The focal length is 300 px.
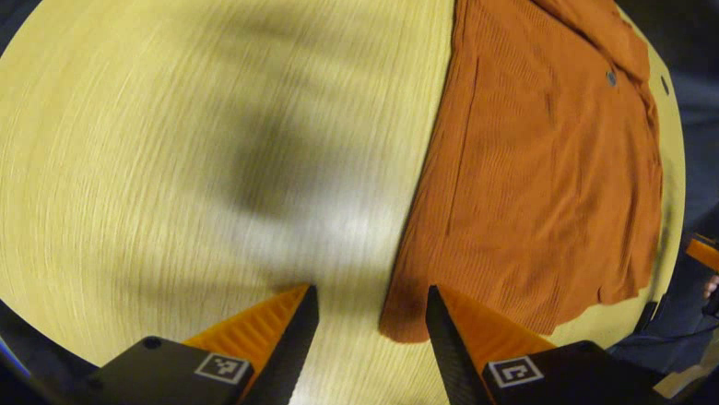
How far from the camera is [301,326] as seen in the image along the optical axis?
0.12m

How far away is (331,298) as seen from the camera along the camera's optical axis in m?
0.15

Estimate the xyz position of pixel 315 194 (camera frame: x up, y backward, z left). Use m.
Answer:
(0.005, -0.146, 0.022)

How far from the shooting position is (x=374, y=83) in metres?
0.15

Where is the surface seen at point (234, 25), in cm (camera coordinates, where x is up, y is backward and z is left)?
(10.8, -12.4, 7.2)

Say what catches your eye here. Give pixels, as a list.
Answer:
- garment (541, 140)

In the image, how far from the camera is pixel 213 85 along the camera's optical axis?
12.6cm

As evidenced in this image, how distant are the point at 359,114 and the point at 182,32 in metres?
0.12

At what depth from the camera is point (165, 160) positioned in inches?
4.88

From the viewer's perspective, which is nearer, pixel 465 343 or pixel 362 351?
pixel 465 343

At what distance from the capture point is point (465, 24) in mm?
158

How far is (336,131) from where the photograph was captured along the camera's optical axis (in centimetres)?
14.6

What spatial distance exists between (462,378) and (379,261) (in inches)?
3.47

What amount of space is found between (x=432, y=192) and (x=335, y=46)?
108mm

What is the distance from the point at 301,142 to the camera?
14.2 cm

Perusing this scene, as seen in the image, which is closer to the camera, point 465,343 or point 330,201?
point 465,343

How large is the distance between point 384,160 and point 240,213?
0.267 ft
